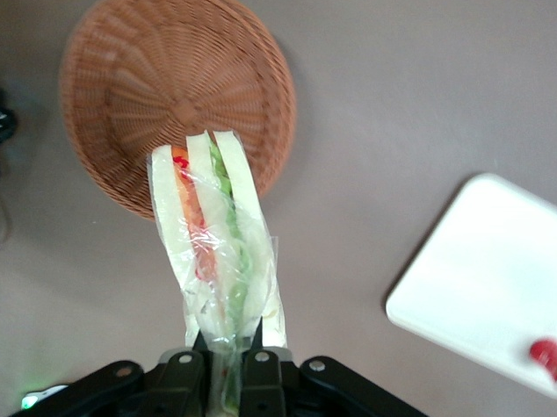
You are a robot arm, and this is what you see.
[request] Find the real distance, not the image one, between the wrapped sandwich located at [213, 244] and the surface at [474, 17]. [centimetres] A rough figure will do.
[reply] 47 centimetres
[request] Find the real distance, not the image one, between the surface at [486, 235] and the surface at [341, 169]. [centimetres] A rough figure will do.
[reply] 24 centimetres
[request] Find the real distance, not the image one, between the surface at [355, 404] and the surface at [520, 405]. [centimetres] A rough figure will do.
[reply] 71 centimetres
[request] Find the real distance, not the image one, between the surface at [274, 299] and the surface at [312, 355]. [centimetres] A rough figure will do.
[reply] 49 centimetres
